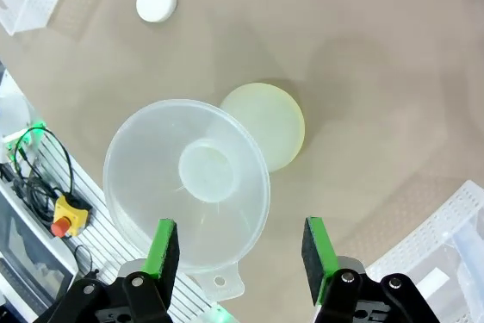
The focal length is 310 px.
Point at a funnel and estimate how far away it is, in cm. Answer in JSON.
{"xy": [187, 183], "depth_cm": 22.2}
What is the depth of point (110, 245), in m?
0.724
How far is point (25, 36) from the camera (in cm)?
46.0
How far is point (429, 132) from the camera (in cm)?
30.3
